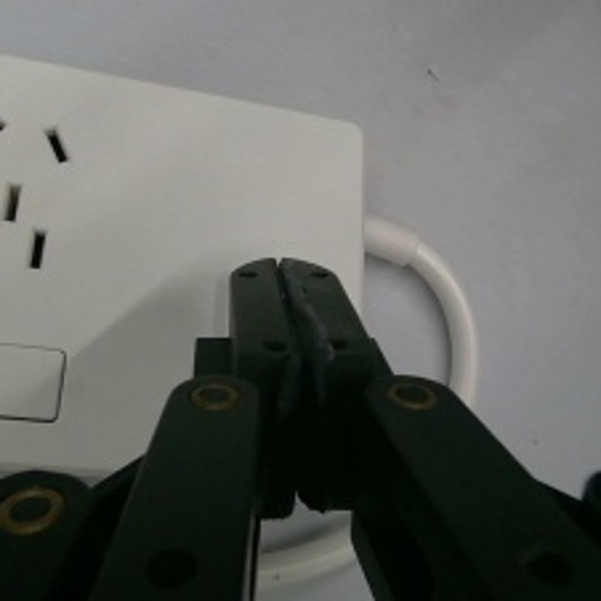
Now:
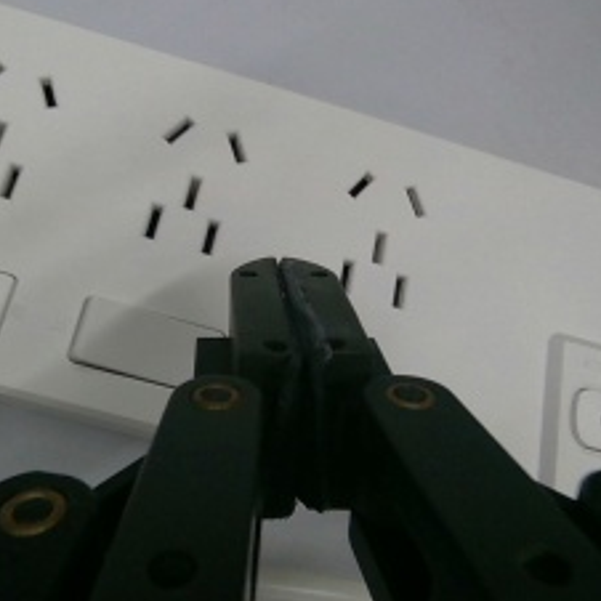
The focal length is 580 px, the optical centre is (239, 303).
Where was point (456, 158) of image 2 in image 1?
[115, 89]
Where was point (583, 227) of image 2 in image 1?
[265, 150]
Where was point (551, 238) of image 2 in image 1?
[227, 165]
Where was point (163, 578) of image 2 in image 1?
on the gripper
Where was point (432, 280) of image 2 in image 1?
[83, 227]
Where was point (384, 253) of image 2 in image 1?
[25, 204]
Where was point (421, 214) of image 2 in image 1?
[71, 155]
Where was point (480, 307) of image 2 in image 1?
[141, 249]
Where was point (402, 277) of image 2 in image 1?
[49, 228]
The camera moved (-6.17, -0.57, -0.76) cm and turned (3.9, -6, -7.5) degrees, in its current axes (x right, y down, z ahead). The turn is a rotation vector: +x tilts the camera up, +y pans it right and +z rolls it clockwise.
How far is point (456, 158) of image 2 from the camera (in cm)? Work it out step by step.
Match in image 1: (115, 89)
Lens distortion: small
Without the rotation = (115, 89) rotated by (-3.9, 6, 7.5) degrees = (204, 126)
Shift in x = 204 − 456 = -252 px
Pixels from centre = 204 − 239 = -35 px
Depth = (focal length × move right − pixels from centre × move ahead) / shift = (580 × (-6.17) − (-35) × (-0.76)) / (-252) = (-3578.6 − 26.6) / (-252) = -3605.2 / (-252) = 14.3 cm
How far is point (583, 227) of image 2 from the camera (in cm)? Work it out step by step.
Match in image 1: (265, 150)
Lens distortion: small
Without the rotation = (265, 150) rotated by (-3.9, 6, 7.5) degrees = (343, 199)
Shift in x = 343 − 583 = -240 px
Pixels from centre = 343 − 239 = 104 px
Depth = (focal length × move right − pixels from centre × move ahead) / shift = (580 × (-6.17) − 104 × (-0.76)) / (-240) = (-3578.6 − (-79.04)) / (-240) = -3499.56 / (-240) = 14.6 cm
